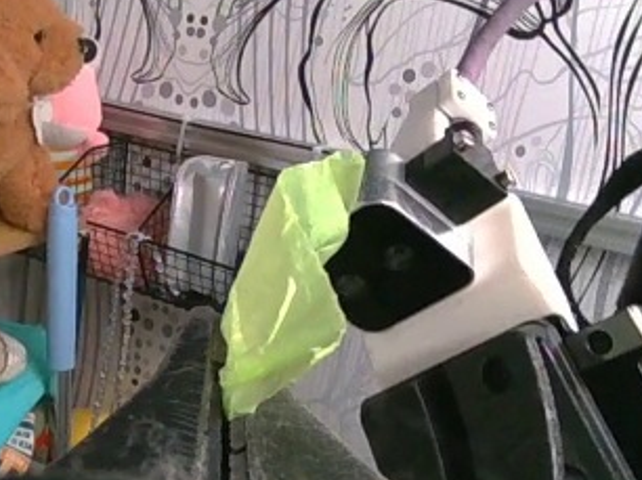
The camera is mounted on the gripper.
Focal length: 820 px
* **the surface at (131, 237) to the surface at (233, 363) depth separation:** 62.3 cm.
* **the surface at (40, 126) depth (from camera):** 66.7 cm.
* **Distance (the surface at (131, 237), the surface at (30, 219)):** 10.0 cm.
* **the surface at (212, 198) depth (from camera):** 74.7 cm.
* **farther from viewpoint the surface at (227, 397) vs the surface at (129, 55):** The surface at (129, 55).
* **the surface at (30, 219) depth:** 66.6 cm.
